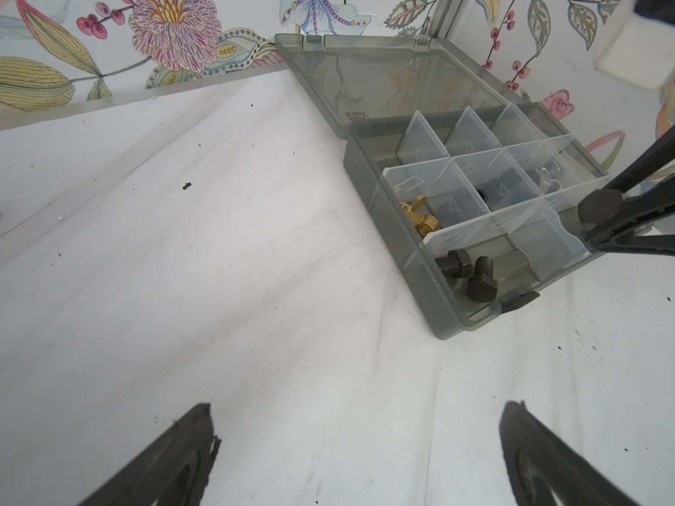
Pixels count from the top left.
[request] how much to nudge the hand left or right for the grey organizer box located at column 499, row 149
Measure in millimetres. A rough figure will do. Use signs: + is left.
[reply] -142
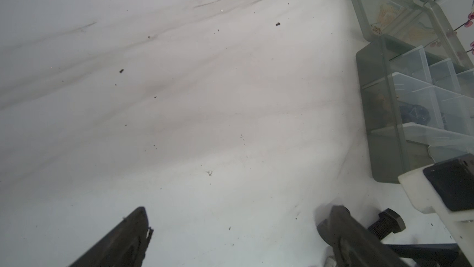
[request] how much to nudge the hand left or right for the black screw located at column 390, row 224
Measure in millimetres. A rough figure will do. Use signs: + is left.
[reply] -182
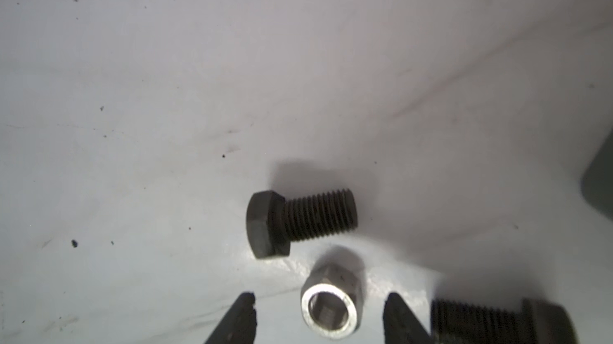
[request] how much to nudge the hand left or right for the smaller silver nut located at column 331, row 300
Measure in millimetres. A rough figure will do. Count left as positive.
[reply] -5
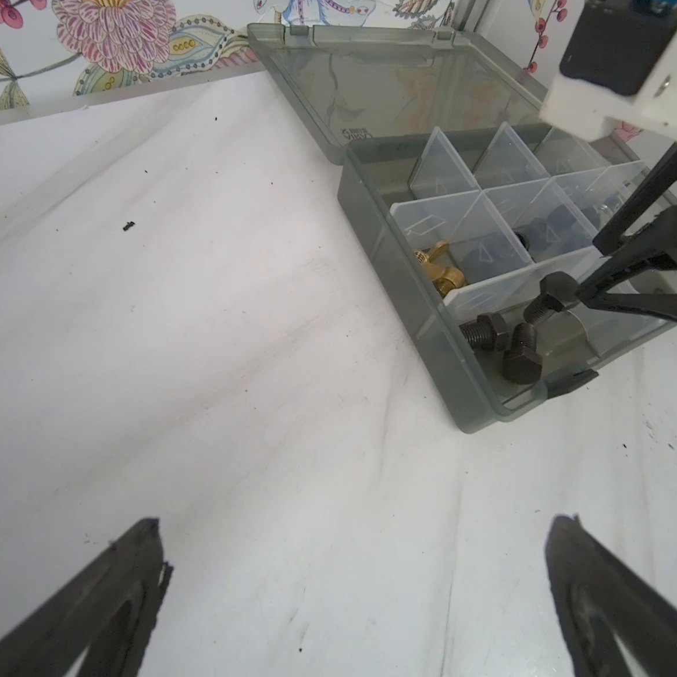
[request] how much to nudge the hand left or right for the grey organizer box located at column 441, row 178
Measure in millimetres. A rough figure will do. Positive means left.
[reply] -65
